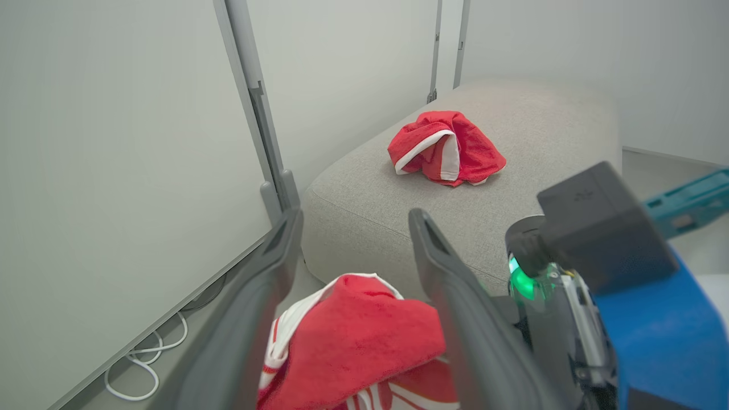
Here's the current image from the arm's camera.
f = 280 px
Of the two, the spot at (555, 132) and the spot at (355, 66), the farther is the spot at (355, 66).
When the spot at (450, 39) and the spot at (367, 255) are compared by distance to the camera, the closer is the spot at (367, 255).
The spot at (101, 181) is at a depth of 47.5 centimetres.
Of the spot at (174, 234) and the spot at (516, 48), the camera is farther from the spot at (516, 48).
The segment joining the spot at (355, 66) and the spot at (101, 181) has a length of 76.9 centimetres.
